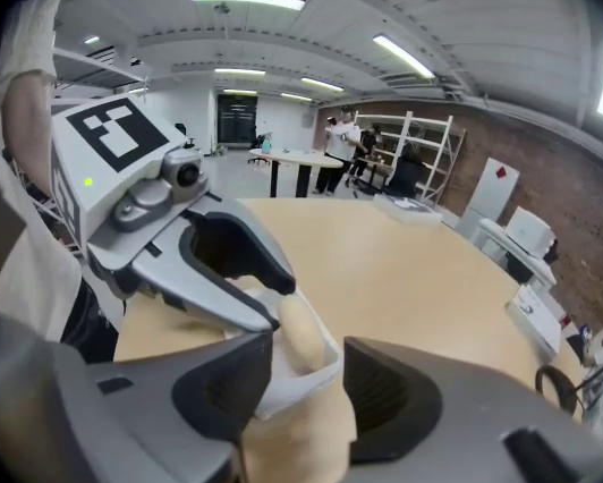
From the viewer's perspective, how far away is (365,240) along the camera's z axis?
0.394 metres

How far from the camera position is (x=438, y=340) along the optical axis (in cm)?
18.9

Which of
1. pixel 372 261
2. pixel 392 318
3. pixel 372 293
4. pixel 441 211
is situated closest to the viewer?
pixel 392 318

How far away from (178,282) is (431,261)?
48.7 cm

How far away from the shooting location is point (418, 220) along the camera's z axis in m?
0.550

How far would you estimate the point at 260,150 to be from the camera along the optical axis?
5.590ft

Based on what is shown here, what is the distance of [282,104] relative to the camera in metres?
5.950

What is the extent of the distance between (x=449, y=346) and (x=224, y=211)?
13.62 inches

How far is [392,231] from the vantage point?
18.12 inches

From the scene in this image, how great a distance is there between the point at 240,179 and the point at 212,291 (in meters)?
3.949

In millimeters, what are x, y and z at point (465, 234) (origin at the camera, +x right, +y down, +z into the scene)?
(2658, -152, 2105)

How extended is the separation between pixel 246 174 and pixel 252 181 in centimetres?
64.5

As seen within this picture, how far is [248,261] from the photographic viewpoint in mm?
153

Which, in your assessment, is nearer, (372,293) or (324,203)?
(372,293)

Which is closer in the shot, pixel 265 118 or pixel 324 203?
pixel 324 203

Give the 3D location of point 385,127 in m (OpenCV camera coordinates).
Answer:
(2.278, -3.158, 3.899)

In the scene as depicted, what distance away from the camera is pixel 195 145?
5.445m
